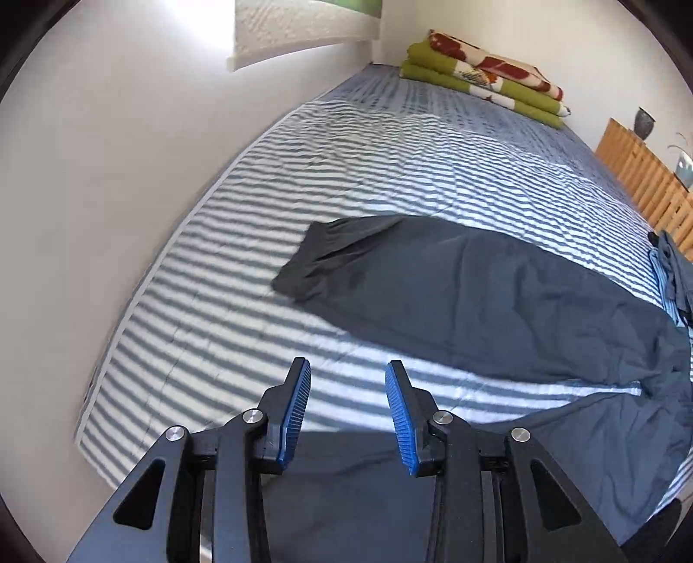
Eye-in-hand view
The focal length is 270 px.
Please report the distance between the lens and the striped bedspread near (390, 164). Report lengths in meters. approx. 0.428 m
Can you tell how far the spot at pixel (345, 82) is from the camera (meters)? approx. 0.806 m
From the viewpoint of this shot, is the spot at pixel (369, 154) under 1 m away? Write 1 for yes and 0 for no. 1
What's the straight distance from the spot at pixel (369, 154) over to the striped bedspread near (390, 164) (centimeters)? approx. 4.9 cm
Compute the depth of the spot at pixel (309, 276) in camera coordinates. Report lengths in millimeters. approx. 293 mm
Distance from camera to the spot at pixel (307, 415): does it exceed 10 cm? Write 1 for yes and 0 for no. 1
